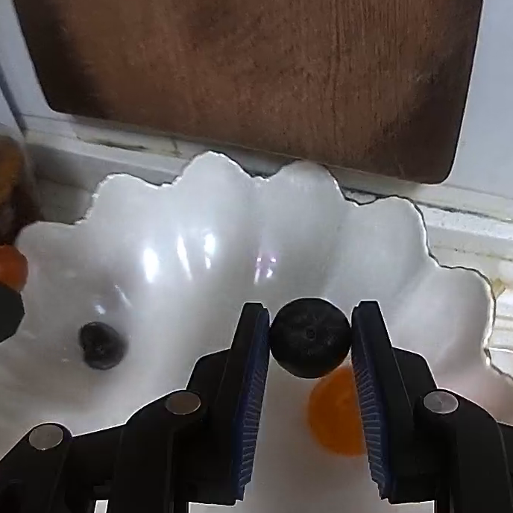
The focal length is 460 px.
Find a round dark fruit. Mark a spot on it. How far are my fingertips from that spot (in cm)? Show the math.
Where the fingertips would meet: at (312, 318), depth ≈ 12.9 cm
Round dark fruit: at (309, 332), depth ≈ 11.7 cm
Forward = object depth - fingertip depth = 11.7 - 12.9 = -1.2 cm
Right of the fingertips ≈ -0.1 cm
Down from the fingertips ≈ 0.1 cm
Distance = sqrt(forward^2 + right^2 + down^2) = sqrt((-1.2)^2 + (-0.1)^2 + 0.1^2) = 1.2 cm
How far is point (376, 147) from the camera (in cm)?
21.6
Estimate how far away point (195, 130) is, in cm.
25.1
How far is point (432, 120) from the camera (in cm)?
19.5
